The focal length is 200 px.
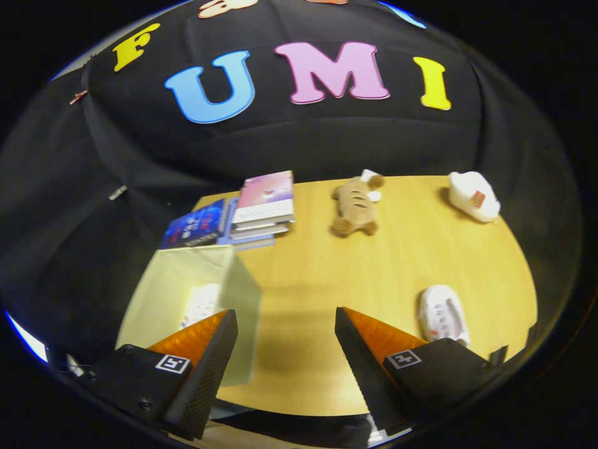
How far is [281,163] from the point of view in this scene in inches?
29.55

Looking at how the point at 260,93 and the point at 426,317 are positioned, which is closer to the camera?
the point at 426,317

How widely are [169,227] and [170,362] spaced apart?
28.44 inches

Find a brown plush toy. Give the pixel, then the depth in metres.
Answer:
(355, 206), 0.505 metres

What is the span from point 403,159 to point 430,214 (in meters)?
0.319

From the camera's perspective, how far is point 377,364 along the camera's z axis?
6.9 centimetres

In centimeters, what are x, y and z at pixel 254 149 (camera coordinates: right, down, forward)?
(-16.2, -32.4, 70.5)

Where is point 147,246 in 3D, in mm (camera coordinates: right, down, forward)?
(-780, 123, 840)

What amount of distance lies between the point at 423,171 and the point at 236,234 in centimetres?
77.5

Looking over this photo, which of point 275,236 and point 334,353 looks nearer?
point 334,353

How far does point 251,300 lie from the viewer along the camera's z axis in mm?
362

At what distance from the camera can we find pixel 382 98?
52.6cm

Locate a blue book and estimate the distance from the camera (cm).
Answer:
[196,226], 57.4 cm

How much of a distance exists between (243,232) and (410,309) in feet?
1.461

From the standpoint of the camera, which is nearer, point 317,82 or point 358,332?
point 358,332

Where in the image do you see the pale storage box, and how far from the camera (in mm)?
(230, 280), 287 mm

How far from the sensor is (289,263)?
48.1 cm

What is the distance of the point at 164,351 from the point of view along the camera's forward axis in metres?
0.068

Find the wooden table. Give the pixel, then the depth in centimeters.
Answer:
(380, 262), 43.4 centimeters

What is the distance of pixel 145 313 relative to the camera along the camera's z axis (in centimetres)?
27.6

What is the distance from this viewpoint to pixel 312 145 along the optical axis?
0.687 metres
